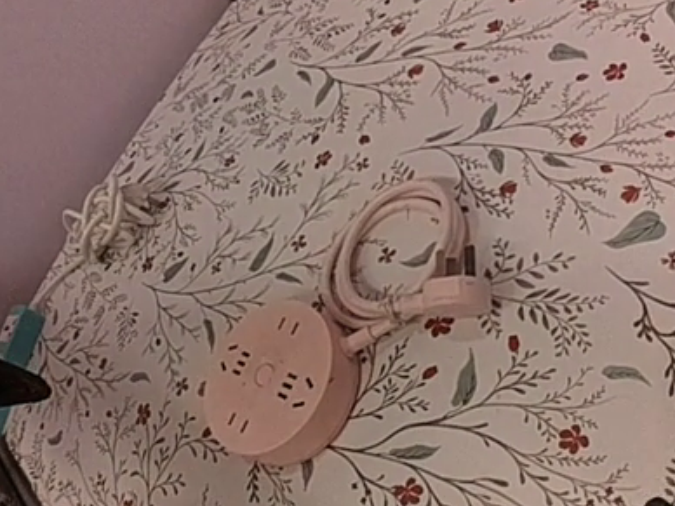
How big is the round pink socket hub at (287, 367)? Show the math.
Real size: about 9.7 cm
Edge pixels: (257, 460), (308, 305)
Apparent size = sqrt((308 - 257)^2 + (460 - 305)^2) = 163 px
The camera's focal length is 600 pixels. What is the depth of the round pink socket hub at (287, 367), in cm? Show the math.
Distance = focal length * real size / apparent size = 600 * 9.7 / 163 = 35.7 cm
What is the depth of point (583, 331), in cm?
28.2
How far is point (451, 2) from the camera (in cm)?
50.2
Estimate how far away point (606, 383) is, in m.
0.26
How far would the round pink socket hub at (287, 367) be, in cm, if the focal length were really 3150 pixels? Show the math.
Distance = focal length * real size / apparent size = 3150 * 9.7 / 163 = 187.5 cm
